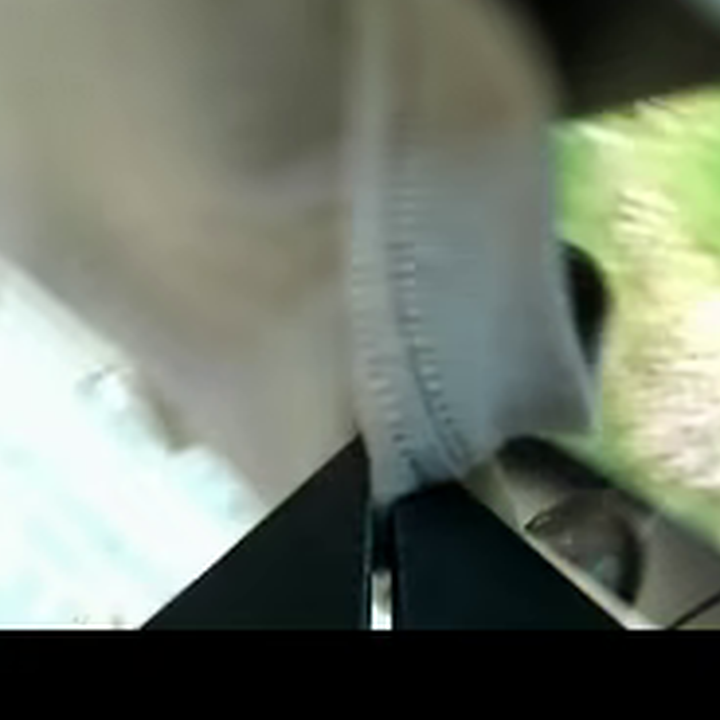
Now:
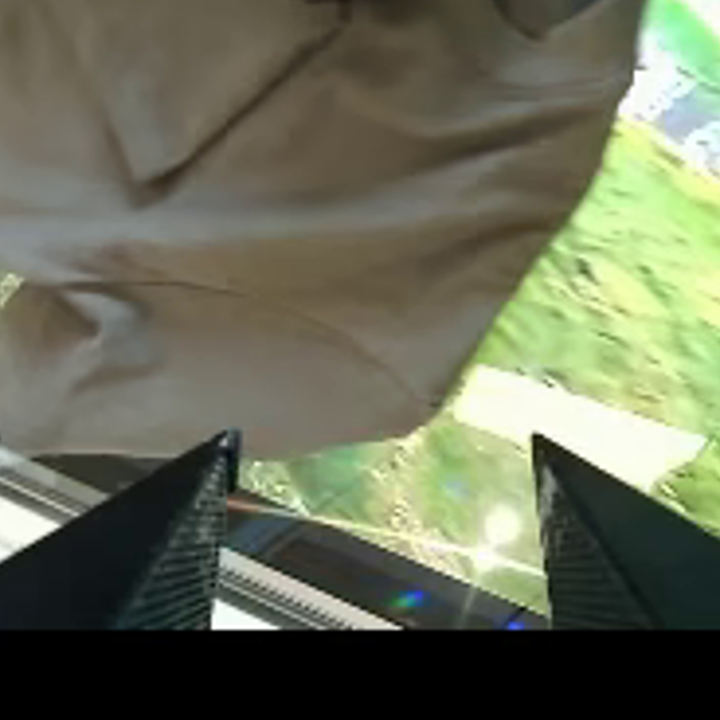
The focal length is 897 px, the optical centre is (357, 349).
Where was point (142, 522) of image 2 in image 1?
on the gripper
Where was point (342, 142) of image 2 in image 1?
out of view
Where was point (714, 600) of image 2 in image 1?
on the gripper
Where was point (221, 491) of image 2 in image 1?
on the gripper
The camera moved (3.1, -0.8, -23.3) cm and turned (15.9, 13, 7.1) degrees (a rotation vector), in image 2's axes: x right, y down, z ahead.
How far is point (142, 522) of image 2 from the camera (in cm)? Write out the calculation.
In image 1: it moves with the camera, so can't triangulate
Depth by eye ≈ 12.4 cm
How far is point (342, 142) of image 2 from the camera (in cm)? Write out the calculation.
In image 1: out of view, so can't triangulate
Depth by eye ≈ 38.7 cm
